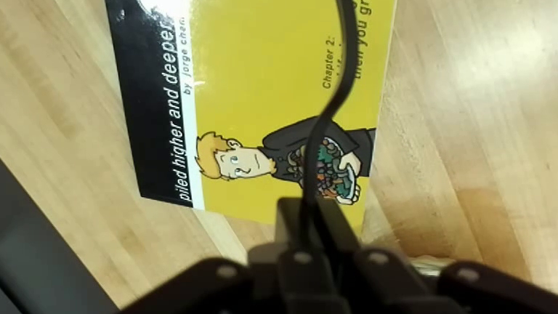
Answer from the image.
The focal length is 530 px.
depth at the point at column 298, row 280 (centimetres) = 11.7
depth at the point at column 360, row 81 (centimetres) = 35.8
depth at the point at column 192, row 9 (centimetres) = 34.8
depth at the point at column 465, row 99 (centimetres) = 35.0
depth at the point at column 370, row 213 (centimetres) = 41.8
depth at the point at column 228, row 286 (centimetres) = 11.2
